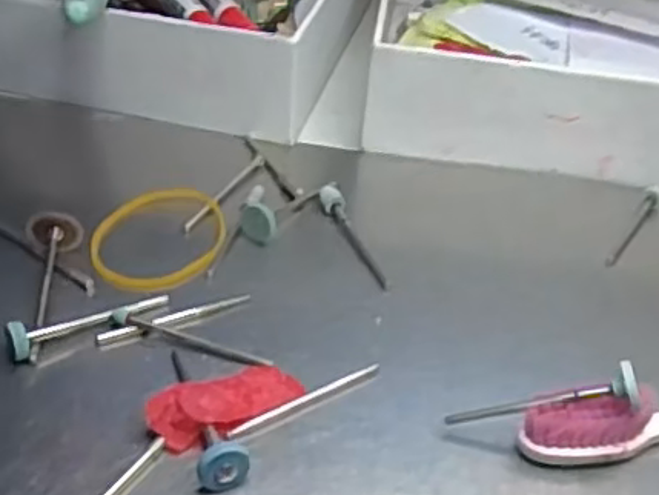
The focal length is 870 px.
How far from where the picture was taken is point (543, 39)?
337mm

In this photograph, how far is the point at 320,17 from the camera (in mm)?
314

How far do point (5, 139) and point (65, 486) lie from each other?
191mm

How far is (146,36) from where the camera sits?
0.976 ft

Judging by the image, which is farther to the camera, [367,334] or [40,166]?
[40,166]

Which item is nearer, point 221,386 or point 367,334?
point 221,386

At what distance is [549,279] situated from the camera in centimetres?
30.6

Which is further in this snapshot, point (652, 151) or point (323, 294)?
point (652, 151)

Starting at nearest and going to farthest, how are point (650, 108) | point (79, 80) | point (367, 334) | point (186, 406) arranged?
point (186, 406) → point (367, 334) → point (650, 108) → point (79, 80)

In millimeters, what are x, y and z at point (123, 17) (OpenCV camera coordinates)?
(-71, -79, 296)

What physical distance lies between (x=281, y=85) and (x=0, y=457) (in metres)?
0.15

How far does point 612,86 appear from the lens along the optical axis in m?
0.28

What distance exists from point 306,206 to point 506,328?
0.263ft

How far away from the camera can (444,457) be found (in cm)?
20.8

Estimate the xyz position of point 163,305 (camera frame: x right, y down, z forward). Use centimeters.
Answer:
(-4.6, 1.6, 23.8)

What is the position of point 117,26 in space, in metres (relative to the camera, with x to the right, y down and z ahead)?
(-0.074, -0.077, 0.298)

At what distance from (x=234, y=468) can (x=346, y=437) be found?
30 mm

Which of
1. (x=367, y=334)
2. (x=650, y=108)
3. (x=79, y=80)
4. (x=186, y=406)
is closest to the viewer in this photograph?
(x=186, y=406)

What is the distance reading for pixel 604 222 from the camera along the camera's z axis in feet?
1.01

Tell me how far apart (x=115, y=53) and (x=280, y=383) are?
0.490 ft

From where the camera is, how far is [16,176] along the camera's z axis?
35.1 centimetres

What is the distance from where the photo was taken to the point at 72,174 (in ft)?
1.11

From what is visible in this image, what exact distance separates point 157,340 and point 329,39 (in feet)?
0.50
